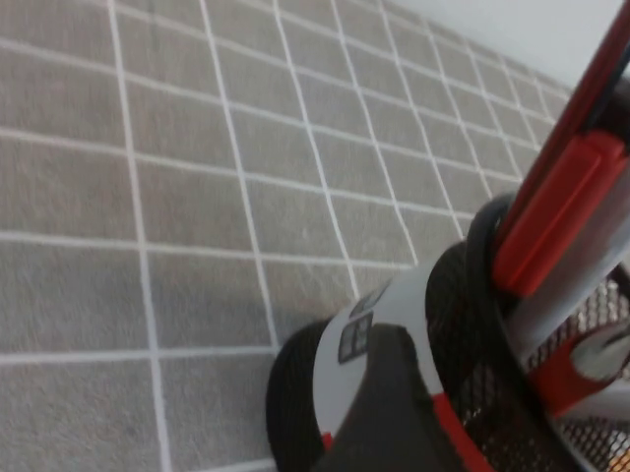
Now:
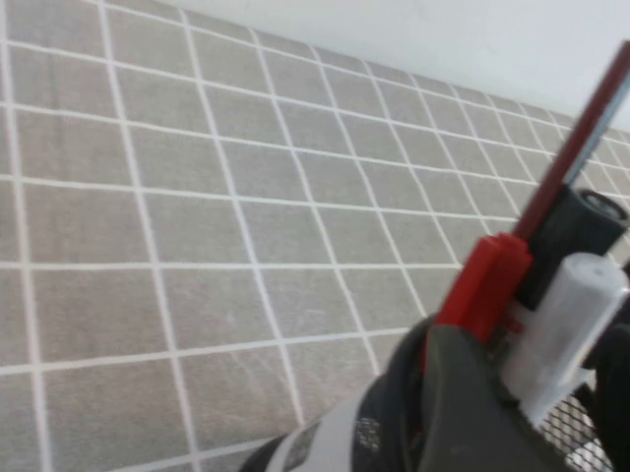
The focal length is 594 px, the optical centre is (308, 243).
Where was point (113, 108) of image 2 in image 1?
[202, 23]
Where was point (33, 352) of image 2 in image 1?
[139, 232]
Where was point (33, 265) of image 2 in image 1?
[137, 154]
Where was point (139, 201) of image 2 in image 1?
[226, 113]
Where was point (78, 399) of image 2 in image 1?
[178, 281]
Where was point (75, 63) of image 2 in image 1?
out of view
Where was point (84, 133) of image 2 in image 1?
[177, 41]
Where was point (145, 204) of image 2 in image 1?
[231, 116]
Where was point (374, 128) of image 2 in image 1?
[430, 82]
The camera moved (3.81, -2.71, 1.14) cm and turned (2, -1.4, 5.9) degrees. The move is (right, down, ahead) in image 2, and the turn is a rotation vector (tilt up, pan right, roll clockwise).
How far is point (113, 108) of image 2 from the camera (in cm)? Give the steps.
Same point in image 1: (202, 23)
Lens distortion: small
Corrected for the turn = (202, 23) rotated by (-2, 1.4, -5.9) degrees = (197, 58)
Parallax in x = 197 - 113 = 84 px
Pixels from centre = 197 - 308 = -111 px
Depth = (focal length * move right - pixels from centre * move ahead) / parallax = (594 * 3.81 - (-111) * 1.14) / 84 = (2263.14 - (-126.54)) / 84 = 2389.68 / 84 = 28.4 cm
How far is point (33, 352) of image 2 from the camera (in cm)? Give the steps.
Same point in image 1: (139, 232)
Lens distortion: small
Corrected for the turn = (139, 232) rotated by (-2, 1.4, -5.9) degrees = (155, 269)
Parallax in x = 155 - 33 = 122 px
Pixels from centre = 155 - 308 = -153 px
Depth = (focal length * move right - pixels from centre * move ahead) / parallax = (594 * 3.81 - (-153) * 1.14) / 122 = (2263.14 - (-174.42)) / 122 = 2437.56 / 122 = 20.0 cm
